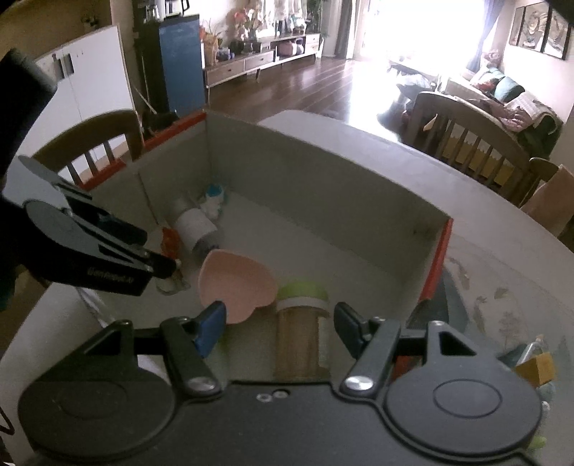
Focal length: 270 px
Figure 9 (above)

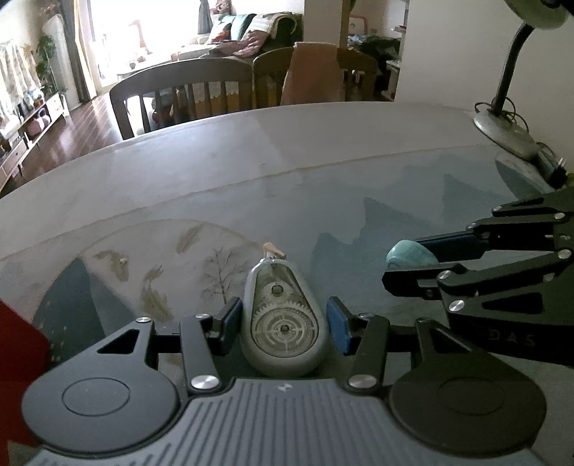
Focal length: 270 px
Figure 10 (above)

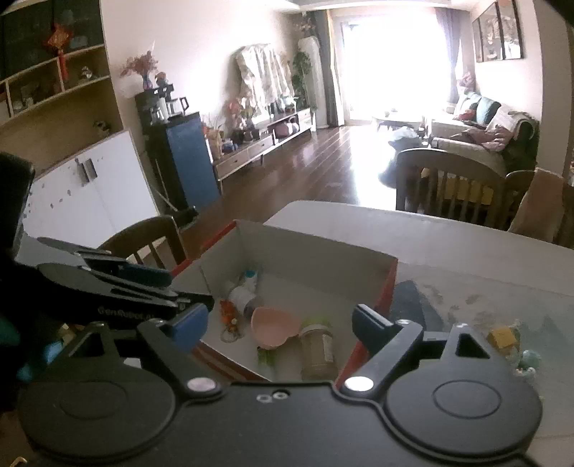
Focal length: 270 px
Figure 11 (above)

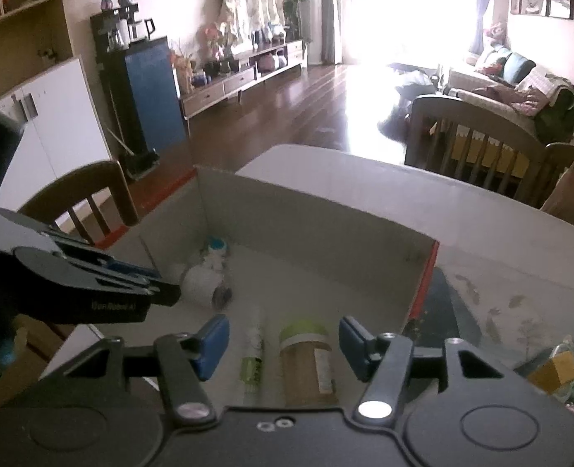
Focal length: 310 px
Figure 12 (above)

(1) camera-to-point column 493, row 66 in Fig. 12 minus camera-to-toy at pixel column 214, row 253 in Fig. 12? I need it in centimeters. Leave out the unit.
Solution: 189.2
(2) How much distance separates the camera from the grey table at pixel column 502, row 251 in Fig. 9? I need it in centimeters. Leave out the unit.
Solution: 29.8
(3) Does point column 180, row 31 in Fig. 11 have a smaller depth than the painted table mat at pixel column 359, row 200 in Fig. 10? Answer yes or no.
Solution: no
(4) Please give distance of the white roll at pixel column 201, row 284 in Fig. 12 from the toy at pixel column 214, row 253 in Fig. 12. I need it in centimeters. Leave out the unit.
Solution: 7.0
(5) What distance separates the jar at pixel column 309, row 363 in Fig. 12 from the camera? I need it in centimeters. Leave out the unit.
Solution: 23.5
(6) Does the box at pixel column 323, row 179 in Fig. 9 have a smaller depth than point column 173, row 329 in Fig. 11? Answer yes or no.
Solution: no
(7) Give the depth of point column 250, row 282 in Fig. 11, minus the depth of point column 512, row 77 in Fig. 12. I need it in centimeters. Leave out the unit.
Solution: -149.0
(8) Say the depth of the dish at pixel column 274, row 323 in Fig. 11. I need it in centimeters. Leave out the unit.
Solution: 35.9
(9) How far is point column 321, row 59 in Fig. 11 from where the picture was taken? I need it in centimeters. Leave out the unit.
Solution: 385.1
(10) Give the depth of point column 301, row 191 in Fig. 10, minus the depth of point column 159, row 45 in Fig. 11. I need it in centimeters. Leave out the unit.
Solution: -156.4
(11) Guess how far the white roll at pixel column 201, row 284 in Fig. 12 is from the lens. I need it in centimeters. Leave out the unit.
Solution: 30.3
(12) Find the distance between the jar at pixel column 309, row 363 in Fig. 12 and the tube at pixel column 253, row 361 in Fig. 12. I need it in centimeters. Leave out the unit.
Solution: 5.9
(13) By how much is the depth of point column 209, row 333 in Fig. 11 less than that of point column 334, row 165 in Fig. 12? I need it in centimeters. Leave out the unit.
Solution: 13.5
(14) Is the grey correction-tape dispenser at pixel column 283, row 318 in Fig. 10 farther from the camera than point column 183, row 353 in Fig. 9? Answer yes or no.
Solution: yes
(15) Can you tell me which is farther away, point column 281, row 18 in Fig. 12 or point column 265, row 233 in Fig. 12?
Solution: point column 281, row 18 in Fig. 12
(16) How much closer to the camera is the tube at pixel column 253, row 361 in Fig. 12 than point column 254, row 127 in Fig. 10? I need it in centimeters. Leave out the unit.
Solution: 7.9
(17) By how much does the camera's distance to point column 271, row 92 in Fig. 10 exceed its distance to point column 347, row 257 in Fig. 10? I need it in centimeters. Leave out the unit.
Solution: 60.1
